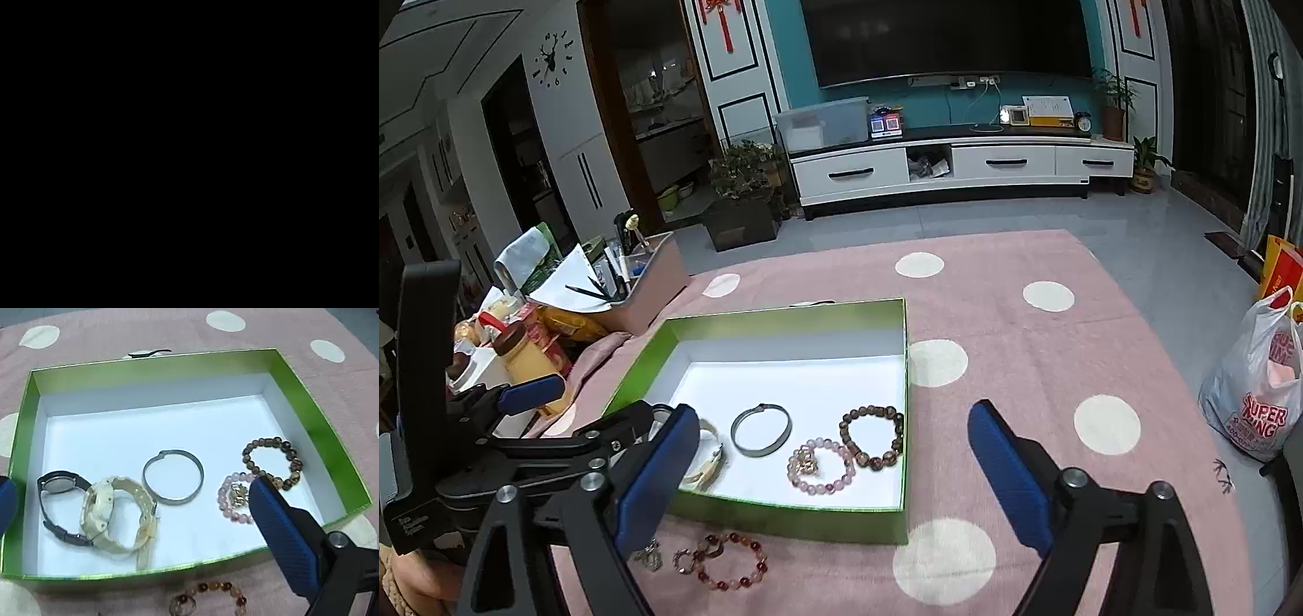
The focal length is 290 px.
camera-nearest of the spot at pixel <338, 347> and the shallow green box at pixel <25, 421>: The shallow green box at pixel <25, 421>
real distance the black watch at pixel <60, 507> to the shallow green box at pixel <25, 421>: 8.6 cm
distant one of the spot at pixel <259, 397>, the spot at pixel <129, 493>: The spot at pixel <259, 397>
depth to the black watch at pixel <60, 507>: 25.0 cm
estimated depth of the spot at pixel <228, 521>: 26.6 cm
